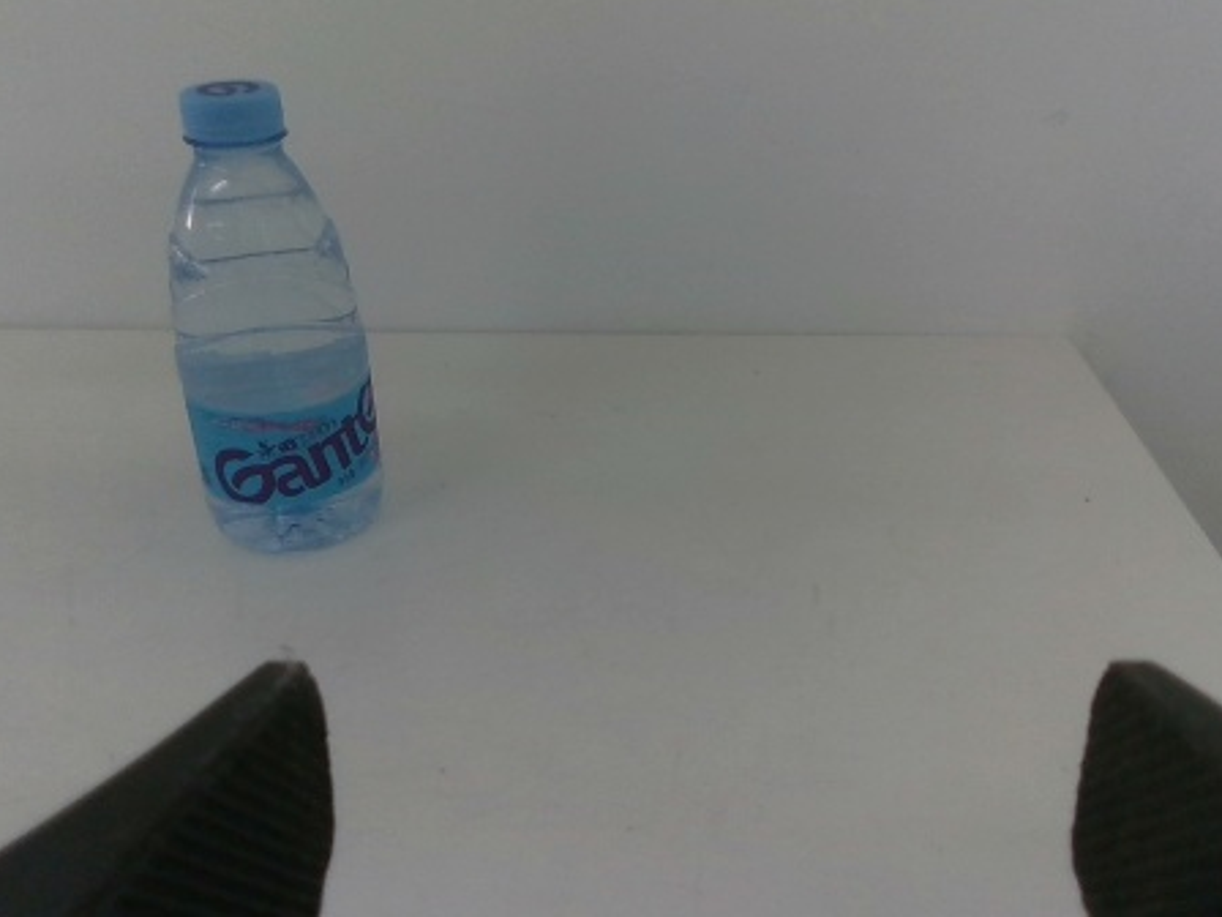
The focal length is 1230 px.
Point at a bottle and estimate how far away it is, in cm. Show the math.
Pixel: (268, 326)
Edge pixels: (236, 79), (297, 547)
Span in pixels = sqrt((297 - 236)**2 + (547 - 79)**2) = 472 px
Actual span ~ 16.6 cm
Distance from the camera = focal length * actual span / span in pixels = 1230 * 16.6 / 472 = 43.3 cm
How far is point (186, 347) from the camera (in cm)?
42.9
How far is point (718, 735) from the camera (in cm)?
37.4
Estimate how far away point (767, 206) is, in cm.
61.1
